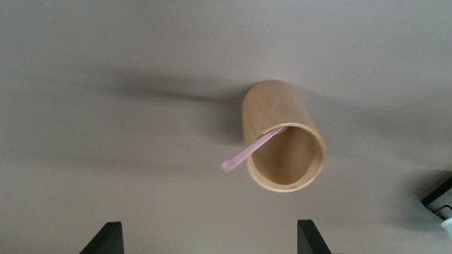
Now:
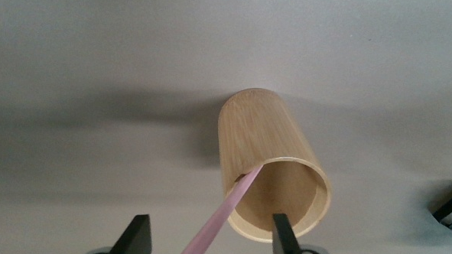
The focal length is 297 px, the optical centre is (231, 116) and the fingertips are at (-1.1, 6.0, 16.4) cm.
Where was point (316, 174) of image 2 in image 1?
[315, 140]
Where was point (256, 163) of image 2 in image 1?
[272, 126]
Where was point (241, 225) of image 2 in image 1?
[256, 175]
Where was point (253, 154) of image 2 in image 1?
[269, 120]
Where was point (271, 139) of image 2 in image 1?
[283, 112]
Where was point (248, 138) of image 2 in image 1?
[266, 111]
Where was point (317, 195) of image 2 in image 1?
[316, 158]
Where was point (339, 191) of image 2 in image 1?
[338, 172]
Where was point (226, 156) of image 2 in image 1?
[249, 124]
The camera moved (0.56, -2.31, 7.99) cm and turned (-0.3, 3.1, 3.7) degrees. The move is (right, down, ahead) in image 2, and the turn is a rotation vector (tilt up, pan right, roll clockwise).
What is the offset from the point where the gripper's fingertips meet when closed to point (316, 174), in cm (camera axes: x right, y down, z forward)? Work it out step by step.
Same point in image 1: (315, 140)
Lens distortion: small
Without the rotation = (315, 140) rotated by (0.3, -3.1, -3.7) degrees = (299, 133)
Parallax in y = 133 - 174 = -41 px
Pixels from centre = 133 - 116 = 17 px
Depth = (focal length × move down - pixels from centre × move ahead) / parallax = (297 × (-2.31) - 17 × 7.99) / (-41) = (-686.07 - 135.83) / (-41) = -821.9 / (-41) = 20.0 cm
Right of the camera = (x - centre x) × depth / focal length = (316 - 231) × 20.0 / 297 = 5.7 cm
Down from the camera = (y - centre y) × depth / focal length = (174 - 116) × 20.0 / 297 = 3.9 cm
From the fingertips = (right, down, depth) - fingertips = (5.7, 3.9, 20.0) - (-1.1, 6.0, 16.4) = (6.8, -2.1, 3.6) cm
If I closed now, would that point be between the fingertips? no
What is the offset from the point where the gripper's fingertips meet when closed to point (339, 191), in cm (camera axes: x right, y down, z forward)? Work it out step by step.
Same point in image 1: (338, 172)
Lens distortion: small
Without the rotation = (338, 172) rotated by (0.3, -3.1, -3.7) degrees = (323, 163)
Parallax in y = 163 - 191 = -28 px
Pixels from centre = 163 - 116 = 47 px
Depth = (focal length × move down - pixels from centre × move ahead) / parallax = (297 × (-2.31) - 47 × 7.99) / (-28) = (-686.07 - 375.53) / (-28) = -1061.6 / (-28) = 37.9 cm
Right of the camera ≈ 14.0 cm
Down from the camera ≈ 9.6 cm
From the fingertips = (right, down, depth) - fingertips = (14.0, 9.6, 37.9) - (-1.1, 6.0, 16.4) = (15.1, 3.6, 21.5) cm
If I closed now, would that point be between the fingertips? no
